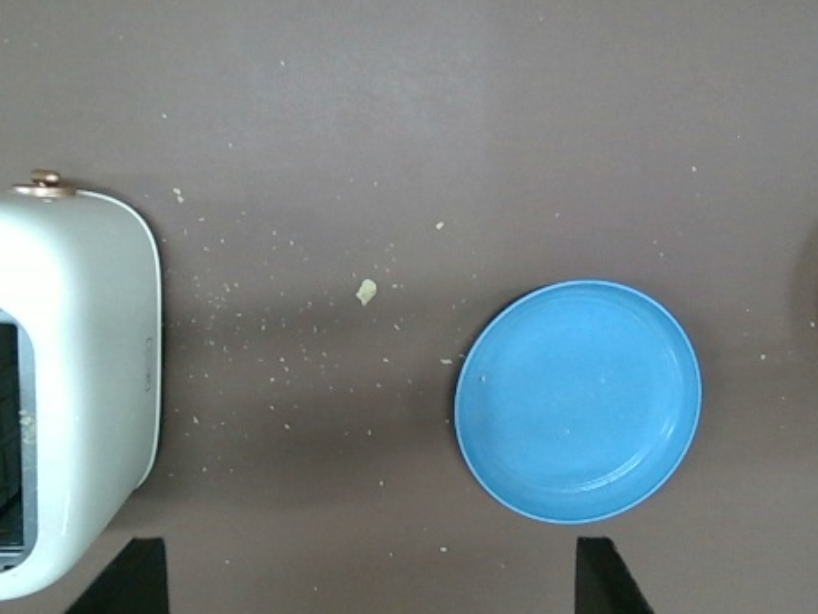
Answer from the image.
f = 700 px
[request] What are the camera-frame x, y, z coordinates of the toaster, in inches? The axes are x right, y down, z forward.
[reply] [-7.8, -0.2, 14.0]
